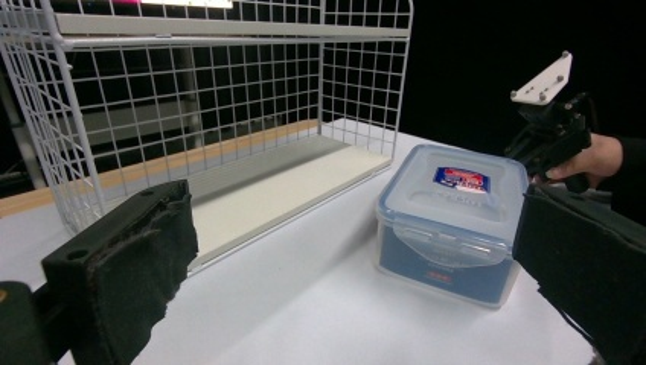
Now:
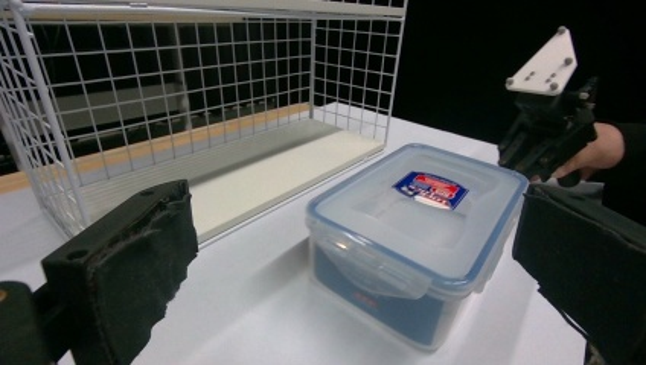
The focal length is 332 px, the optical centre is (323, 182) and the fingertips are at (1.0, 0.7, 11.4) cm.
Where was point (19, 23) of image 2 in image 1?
[60, 56]
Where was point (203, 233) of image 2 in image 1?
[219, 246]
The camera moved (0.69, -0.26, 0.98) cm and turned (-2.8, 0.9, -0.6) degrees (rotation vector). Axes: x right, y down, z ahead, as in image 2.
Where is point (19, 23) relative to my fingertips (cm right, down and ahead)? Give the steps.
Same point in image 1: (60, 56)
Lens distortion: small
Without the rotation = (60, 56) rotated by (2.8, -0.9, 0.6) degrees = (47, 32)
Shift in x = 47 - 19 = 28 px
Pixels from centre = 47 - 323 = -276 px
Depth = (focal length · move right - pixels from centre · move ahead) / shift = (332 · 0.69 - (-276) · 0.98) / 28 = (229.08 - (-270.48)) / 28 = 499.56 / 28 = 17.8 cm
Right of the camera = (x - centre x) · depth / focal length = (19 - 323) · 17.8 / 332 = -16.3 cm
Down from the camera = (y - centre y) · depth / focal length = (23 - 182) · 17.8 / 332 = -8.5 cm
Offset = (right, down, depth) - fingertips = (-16.3, -8.5, 17.8) - (1.0, 0.7, 11.4) = (-17.3, -9.2, 6.4) cm
Is that point where the fingertips would close? no
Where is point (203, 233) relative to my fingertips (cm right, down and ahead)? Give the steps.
Same point in image 1: (219, 246)
Lens distortion: small
Without the rotation = (219, 246) rotated by (2.8, -0.9, 0.6) degrees = (214, 228)
Shift in x = 214 - 203 = 11 px
Pixels from centre = 214 - 323 = -109 px
Depth = (focal length · move right - pixels from centre · move ahead) / shift = (332 · 0.69 - (-109) · 0.98) / 11 = (229.08 - (-106.82)) / 11 = 335.9 / 11 = 30.5 cm
Right of the camera = (x - centre x) · depth / focal length = (203 - 323) · 30.5 / 332 = -11.0 cm
Down from the camera = (y - centre y) · depth / focal length = (233 - 182) · 30.5 / 332 = 4.7 cm
Offset = (right, down, depth) - fingertips = (-11.0, 4.7, 30.5) - (1.0, 0.7, 11.4) = (-12.0, 4.0, 19.1) cm
Is that point where the fingertips would close? no
